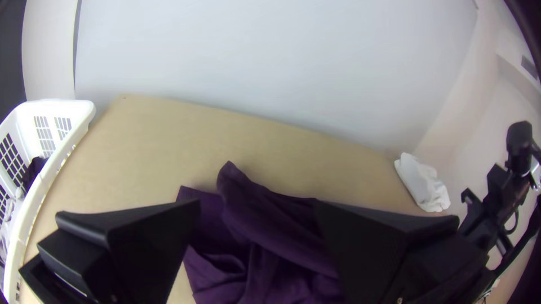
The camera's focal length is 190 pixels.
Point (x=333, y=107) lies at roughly 73 cm from the camera.
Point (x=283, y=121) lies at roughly 76 cm from the camera.
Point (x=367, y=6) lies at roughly 45 cm from the camera.
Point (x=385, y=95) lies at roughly 70 cm from the camera.
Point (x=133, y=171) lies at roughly 26 cm from the camera.
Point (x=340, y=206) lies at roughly 8 cm from the camera.
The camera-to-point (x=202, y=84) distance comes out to 63 cm.
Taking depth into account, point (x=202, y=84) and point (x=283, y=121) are 34 cm apart.
